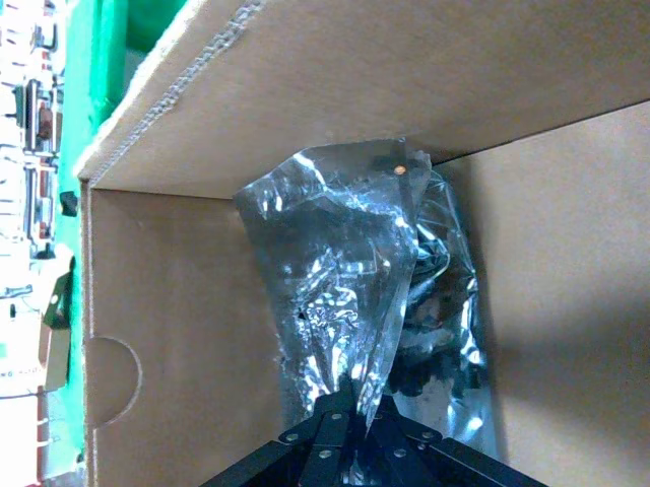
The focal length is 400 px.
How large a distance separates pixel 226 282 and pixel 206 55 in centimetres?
18.6

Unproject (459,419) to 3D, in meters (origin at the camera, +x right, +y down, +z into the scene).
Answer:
(0.066, 0.086, 0.190)

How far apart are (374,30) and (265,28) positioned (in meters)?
0.026

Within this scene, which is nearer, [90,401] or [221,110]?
[221,110]

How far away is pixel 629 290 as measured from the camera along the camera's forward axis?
15.5cm

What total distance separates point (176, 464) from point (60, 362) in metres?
1.155

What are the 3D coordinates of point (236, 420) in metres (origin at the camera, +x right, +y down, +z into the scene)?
(-0.059, 0.121, 0.268)

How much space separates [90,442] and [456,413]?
0.195 m

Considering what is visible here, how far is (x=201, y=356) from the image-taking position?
0.257 metres

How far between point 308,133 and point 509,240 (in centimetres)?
10.8

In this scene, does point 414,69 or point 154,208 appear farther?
point 154,208

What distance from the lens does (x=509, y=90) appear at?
0.133 m

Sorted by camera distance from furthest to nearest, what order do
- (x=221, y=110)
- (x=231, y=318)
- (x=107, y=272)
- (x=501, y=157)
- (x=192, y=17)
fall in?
(x=231, y=318)
(x=107, y=272)
(x=501, y=157)
(x=221, y=110)
(x=192, y=17)

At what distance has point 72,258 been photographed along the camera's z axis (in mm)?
1127

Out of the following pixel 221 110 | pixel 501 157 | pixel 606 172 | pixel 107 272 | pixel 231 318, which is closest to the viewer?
pixel 221 110

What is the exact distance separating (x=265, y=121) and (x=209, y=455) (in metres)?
0.217

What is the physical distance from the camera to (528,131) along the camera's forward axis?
0.173 m

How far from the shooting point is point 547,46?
4.24 inches

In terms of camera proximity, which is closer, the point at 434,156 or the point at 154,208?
the point at 434,156

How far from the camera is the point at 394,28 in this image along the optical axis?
0.097 metres

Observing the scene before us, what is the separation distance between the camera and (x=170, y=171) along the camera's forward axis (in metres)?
0.202

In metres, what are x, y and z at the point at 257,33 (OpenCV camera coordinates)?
(-0.016, -0.051, 0.096)

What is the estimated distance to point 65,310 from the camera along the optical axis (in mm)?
1146
